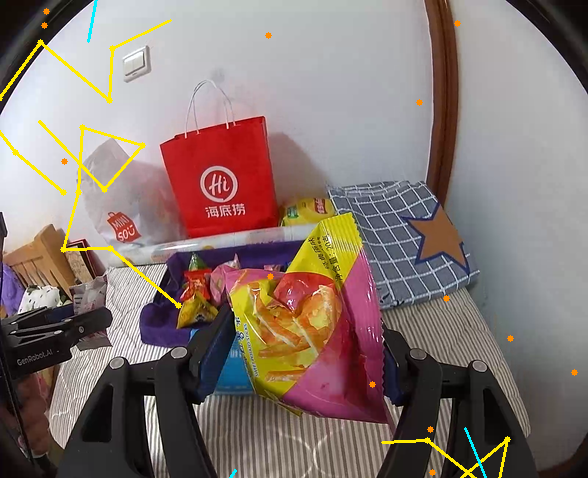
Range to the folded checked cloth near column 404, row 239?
438 millimeters

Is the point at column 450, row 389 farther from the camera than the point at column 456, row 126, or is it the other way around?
the point at column 456, row 126

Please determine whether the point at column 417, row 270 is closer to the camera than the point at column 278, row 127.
yes

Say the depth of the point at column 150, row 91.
370 millimeters

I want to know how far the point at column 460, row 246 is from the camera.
395 millimeters

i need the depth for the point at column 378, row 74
405 millimeters

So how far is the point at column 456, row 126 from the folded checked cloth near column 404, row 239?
365 millimeters

